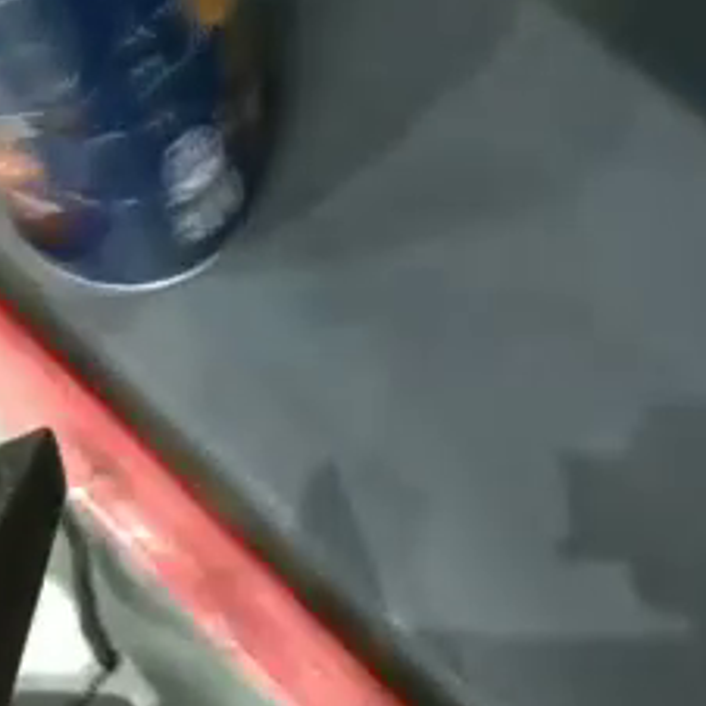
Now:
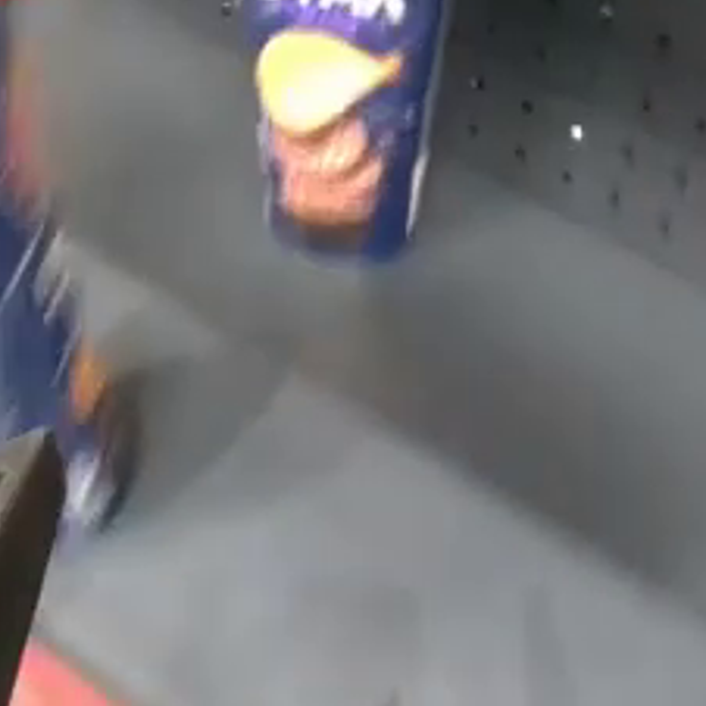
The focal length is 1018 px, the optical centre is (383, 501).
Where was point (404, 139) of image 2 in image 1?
out of view
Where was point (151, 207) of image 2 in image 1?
out of view
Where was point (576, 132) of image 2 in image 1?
out of view
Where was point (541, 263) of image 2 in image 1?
out of view
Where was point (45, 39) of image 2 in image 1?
out of view
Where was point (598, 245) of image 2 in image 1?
out of view
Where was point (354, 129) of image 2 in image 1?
out of view
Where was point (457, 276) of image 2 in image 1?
out of view
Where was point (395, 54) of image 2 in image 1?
out of view
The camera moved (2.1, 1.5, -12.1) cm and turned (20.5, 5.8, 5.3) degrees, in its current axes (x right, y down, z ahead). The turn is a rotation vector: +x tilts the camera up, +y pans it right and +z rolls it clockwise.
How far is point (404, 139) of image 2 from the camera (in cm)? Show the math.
In image 1: out of view, so can't triangulate
Depth ≈ 40.4 cm
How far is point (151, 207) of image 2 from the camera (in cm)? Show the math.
In image 1: out of view, so can't triangulate
Depth ≈ 48.1 cm
